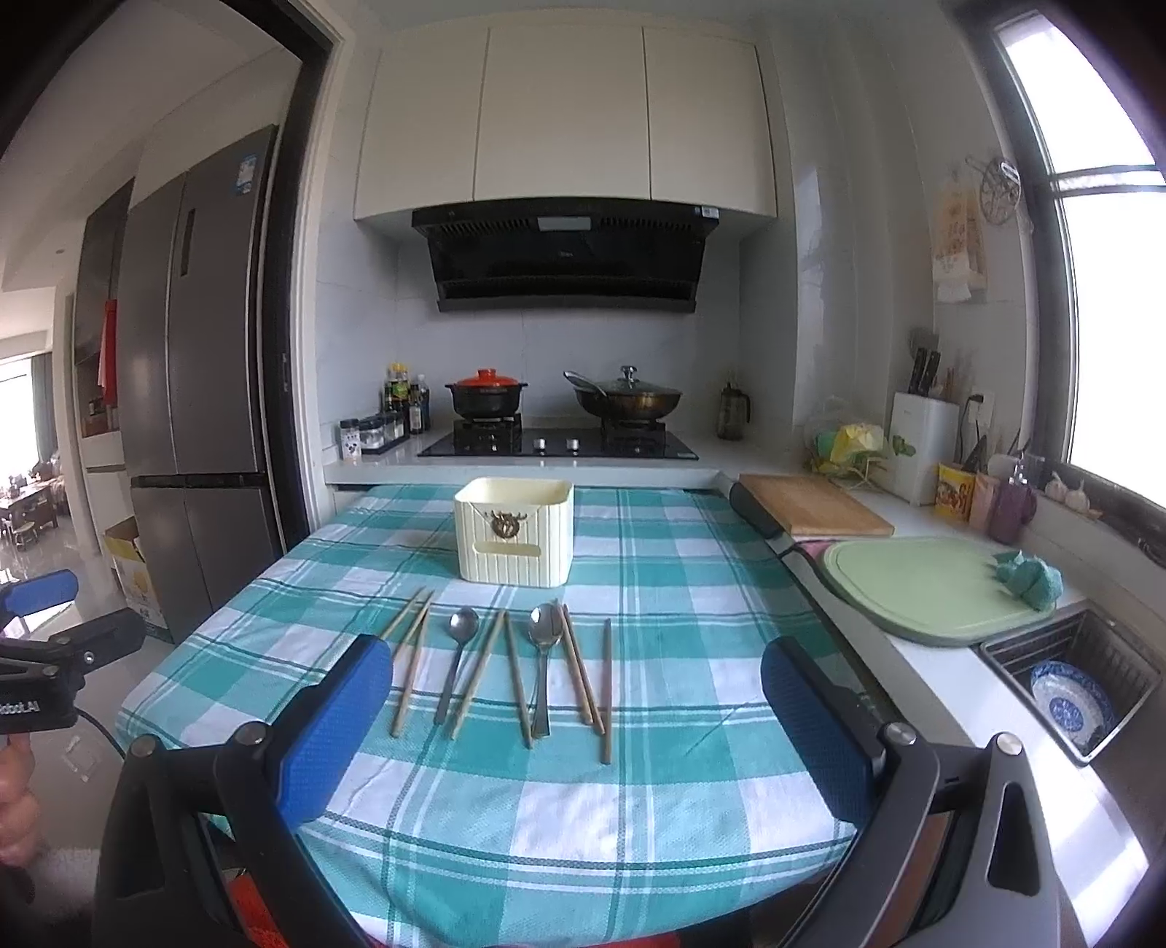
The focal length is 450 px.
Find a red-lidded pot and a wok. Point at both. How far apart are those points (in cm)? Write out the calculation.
Red-lidded pot: pixel (487, 393), depth ≈ 125.3 cm
Wok: pixel (625, 399), depth ≈ 119.6 cm
Difference across the image ≈ 39.1 cm
Depth difference = 125.3 − 119.6 = 5.7 cm
Total distance = √(difference across the image² + depth difference²) = √(39.1² + 5.7²) = 39.5 cm
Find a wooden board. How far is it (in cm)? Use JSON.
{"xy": [807, 504], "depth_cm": 75.0}
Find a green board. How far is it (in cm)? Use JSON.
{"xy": [933, 591], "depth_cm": 44.0}
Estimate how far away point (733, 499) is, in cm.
92.0
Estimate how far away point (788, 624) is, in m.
0.530
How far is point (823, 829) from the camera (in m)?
0.242
